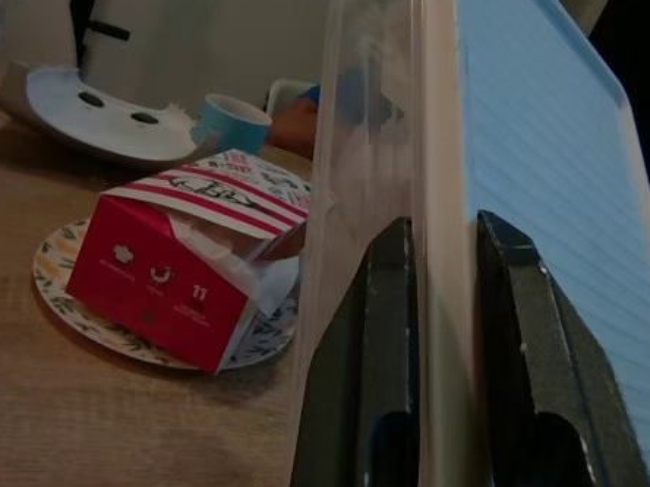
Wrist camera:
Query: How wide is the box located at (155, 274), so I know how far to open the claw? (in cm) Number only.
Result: 10.6
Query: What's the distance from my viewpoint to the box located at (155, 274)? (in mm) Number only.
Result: 370
